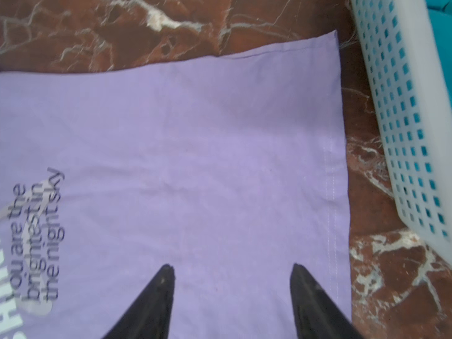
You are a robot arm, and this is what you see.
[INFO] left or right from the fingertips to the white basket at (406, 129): Right
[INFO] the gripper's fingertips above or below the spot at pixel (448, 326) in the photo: Above
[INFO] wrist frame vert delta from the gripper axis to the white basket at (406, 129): 3.5 centimetres up
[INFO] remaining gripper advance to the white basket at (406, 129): 8.1 centimetres
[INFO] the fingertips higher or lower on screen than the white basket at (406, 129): Lower
